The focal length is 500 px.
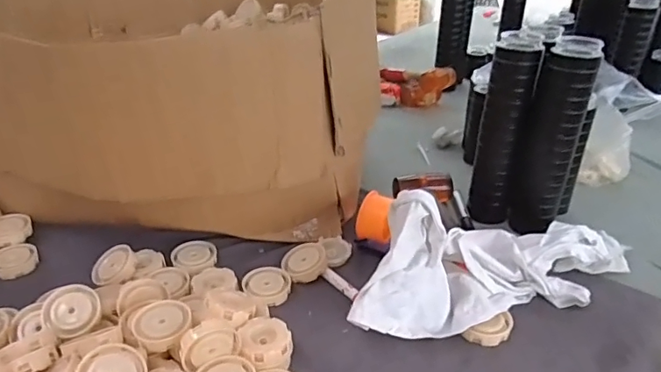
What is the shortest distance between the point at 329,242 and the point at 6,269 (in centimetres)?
48.1

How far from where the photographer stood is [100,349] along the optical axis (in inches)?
19.61

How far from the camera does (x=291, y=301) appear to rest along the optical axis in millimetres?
683

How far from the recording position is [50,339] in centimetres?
53.9

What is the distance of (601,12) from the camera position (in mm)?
1341

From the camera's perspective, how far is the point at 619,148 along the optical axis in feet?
3.06

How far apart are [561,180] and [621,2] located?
0.77 m

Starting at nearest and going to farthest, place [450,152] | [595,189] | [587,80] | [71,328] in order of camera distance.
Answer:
[71,328] < [587,80] < [595,189] < [450,152]

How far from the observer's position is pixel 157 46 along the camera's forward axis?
2.035ft

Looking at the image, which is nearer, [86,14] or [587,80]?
[587,80]

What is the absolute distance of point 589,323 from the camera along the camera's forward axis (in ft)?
2.10

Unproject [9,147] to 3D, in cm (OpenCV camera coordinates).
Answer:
(-46.3, -5.5, 70.7)

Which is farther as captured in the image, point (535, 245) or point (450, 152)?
point (450, 152)

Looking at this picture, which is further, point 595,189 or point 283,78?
point 595,189

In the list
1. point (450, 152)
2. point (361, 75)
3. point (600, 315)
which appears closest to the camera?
point (600, 315)

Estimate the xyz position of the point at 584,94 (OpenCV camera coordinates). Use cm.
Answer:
(35.3, -12.6, 73.2)

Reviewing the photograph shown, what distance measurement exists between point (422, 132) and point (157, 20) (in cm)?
64.6

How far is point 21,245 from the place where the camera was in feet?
2.48

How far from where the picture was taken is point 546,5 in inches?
78.08

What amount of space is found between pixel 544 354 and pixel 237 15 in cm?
88.9

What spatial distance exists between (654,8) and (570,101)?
65.0cm

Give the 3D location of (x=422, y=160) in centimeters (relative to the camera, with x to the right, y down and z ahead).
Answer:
(19.2, -5.3, 107.2)

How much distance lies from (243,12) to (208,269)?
0.63 m
